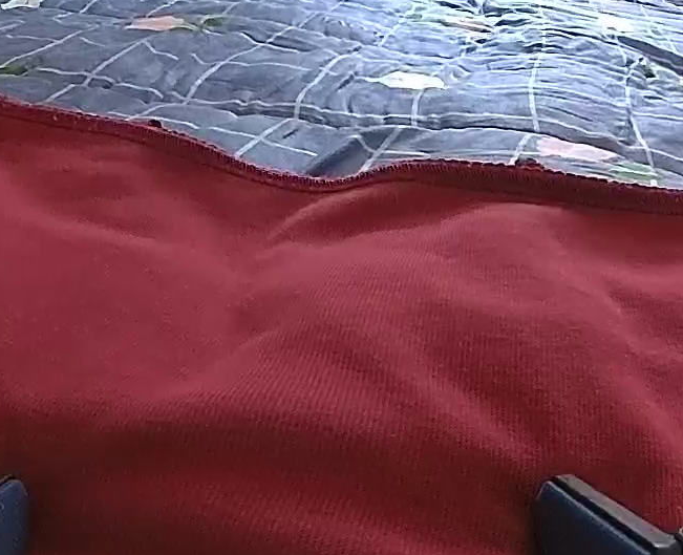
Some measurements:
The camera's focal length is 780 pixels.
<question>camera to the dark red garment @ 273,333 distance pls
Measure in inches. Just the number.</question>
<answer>7.5</answer>
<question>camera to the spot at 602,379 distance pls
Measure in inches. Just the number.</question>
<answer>7.2</answer>
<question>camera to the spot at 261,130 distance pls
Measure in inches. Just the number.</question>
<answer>15.8</answer>
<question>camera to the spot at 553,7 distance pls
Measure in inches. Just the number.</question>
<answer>32.7</answer>
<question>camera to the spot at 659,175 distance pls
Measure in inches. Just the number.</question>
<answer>14.8</answer>
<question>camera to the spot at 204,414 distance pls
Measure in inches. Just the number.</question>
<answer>6.2</answer>
